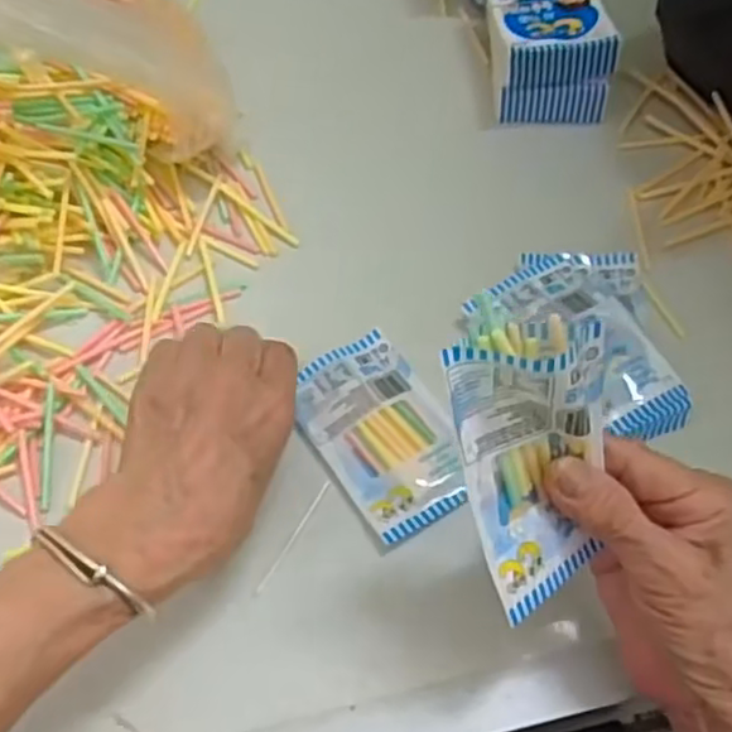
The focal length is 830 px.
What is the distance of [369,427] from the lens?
0.415 metres

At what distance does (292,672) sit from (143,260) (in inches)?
9.62

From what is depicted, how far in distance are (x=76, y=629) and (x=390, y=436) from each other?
0.580ft

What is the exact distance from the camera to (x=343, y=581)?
1.254 ft

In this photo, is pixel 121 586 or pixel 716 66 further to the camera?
pixel 716 66

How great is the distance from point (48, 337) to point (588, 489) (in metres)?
0.305

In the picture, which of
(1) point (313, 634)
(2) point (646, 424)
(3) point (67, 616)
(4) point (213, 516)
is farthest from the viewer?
(2) point (646, 424)

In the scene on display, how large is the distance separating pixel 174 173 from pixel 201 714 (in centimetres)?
31.2

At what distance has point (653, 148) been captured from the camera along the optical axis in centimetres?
52.7

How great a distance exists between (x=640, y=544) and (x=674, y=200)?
264 millimetres

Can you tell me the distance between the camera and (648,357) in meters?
0.422

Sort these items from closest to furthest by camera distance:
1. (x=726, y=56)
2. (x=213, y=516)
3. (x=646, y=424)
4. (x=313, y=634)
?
(x=213, y=516)
(x=313, y=634)
(x=646, y=424)
(x=726, y=56)

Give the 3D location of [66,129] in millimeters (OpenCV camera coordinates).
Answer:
(-174, -138, 482)

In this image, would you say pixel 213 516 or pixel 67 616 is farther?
pixel 213 516

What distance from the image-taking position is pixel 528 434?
0.297 m

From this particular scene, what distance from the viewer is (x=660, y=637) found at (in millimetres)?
301

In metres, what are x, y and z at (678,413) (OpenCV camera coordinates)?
(0.153, 0.023, 0.412)

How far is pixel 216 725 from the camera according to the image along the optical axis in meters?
0.353

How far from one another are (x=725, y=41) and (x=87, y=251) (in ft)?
1.233

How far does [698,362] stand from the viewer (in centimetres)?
44.6

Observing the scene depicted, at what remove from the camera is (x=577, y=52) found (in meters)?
0.506

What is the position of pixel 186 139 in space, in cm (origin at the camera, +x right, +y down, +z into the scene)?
(-10.4, -13.1, 48.0)

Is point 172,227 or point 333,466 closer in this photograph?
point 333,466
